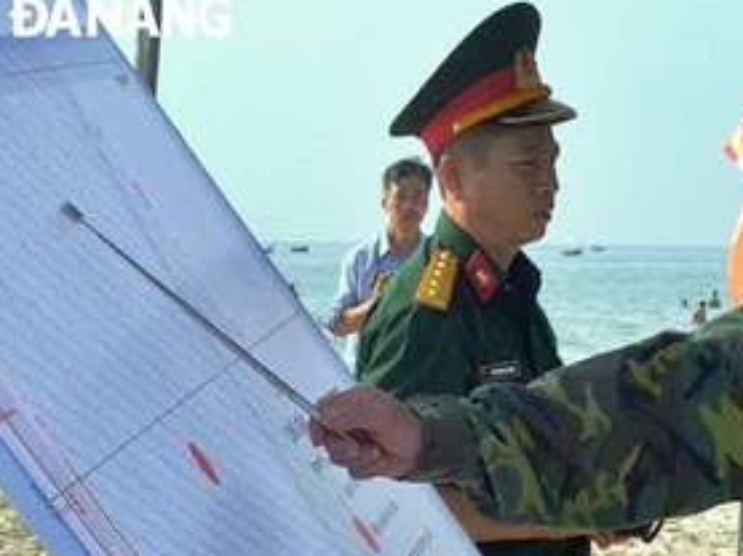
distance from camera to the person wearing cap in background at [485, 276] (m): 3.198
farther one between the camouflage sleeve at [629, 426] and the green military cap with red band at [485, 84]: green military cap with red band
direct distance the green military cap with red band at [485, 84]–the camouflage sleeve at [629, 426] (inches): 51.2
